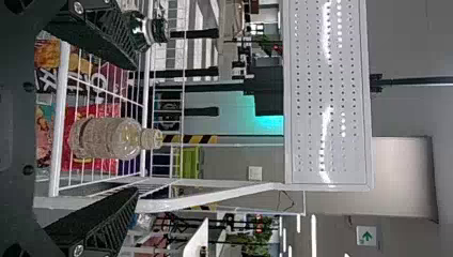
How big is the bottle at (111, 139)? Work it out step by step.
Real size ≈ 12.9 cm
Edge pixels: (68, 139), (161, 139)
Apparent size = 161 - 68 = 93 px
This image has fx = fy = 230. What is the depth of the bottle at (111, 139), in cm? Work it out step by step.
Distance = focal length * real size / apparent size = 230 * 12.9 / 93 = 31.9 cm
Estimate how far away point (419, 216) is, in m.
1.95
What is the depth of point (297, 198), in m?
2.03
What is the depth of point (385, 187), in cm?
201.5
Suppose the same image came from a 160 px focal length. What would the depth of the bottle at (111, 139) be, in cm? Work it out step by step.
Distance = focal length * real size / apparent size = 160 * 12.9 / 93 = 22.2 cm
